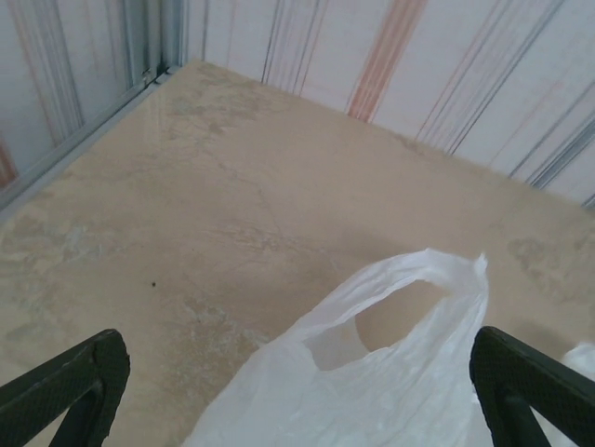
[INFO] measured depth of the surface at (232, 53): 0.485 metres.
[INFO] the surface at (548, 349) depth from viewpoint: 0.330 metres.
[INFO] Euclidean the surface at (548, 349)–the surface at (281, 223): 0.273 metres.
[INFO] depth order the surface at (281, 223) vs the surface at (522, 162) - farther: The surface at (522, 162).
